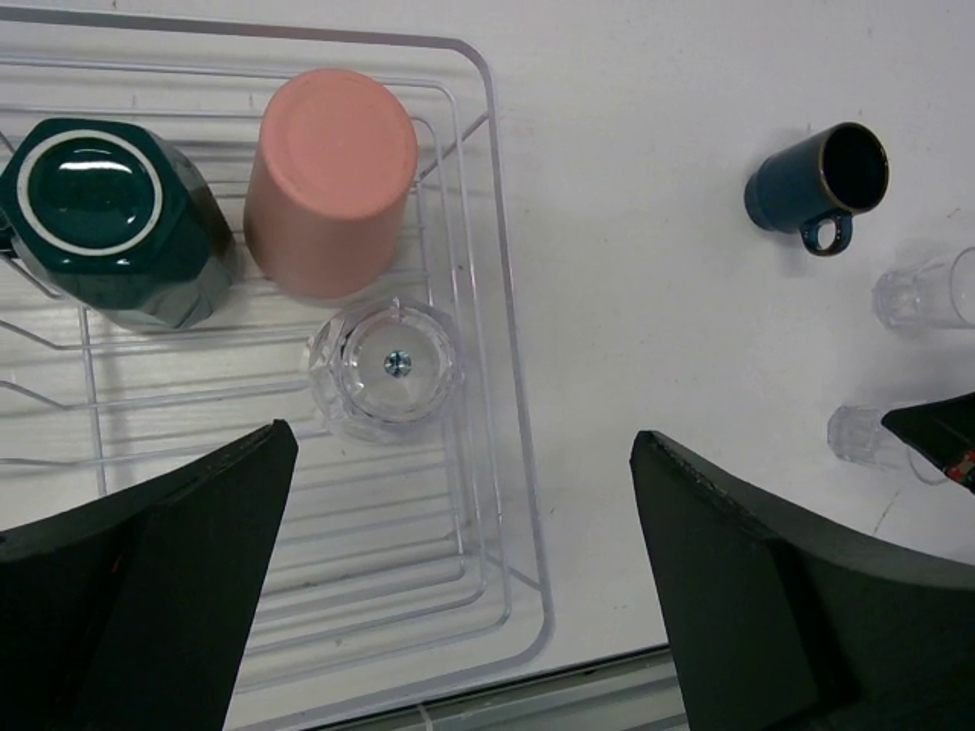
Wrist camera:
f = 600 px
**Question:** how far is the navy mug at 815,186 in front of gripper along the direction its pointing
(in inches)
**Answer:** about 10.8 inches

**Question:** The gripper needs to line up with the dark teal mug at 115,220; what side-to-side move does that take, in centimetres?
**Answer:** left by 13.4 centimetres

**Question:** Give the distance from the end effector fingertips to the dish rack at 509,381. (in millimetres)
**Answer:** about 263 millimetres

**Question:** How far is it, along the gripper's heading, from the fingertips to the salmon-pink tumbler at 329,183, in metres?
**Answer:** about 0.119 metres

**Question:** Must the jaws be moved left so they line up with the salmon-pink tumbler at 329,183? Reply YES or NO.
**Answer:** YES

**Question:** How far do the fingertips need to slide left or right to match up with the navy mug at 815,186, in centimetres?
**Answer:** right by 22.8 centimetres

